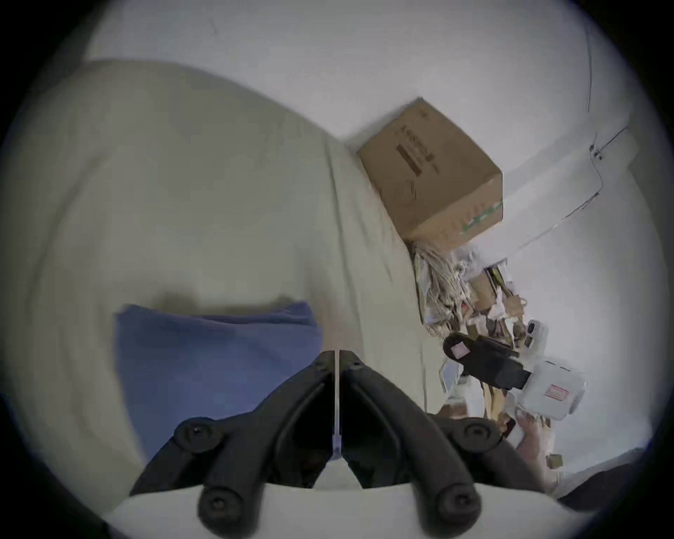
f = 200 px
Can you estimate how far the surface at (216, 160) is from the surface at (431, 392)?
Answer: Best guess: 69.9 centimetres.
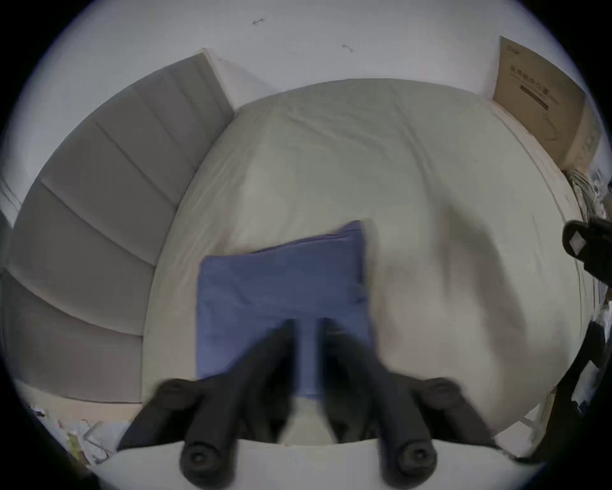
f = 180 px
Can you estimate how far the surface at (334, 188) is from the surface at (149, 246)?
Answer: Best guess: 40.6 centimetres.
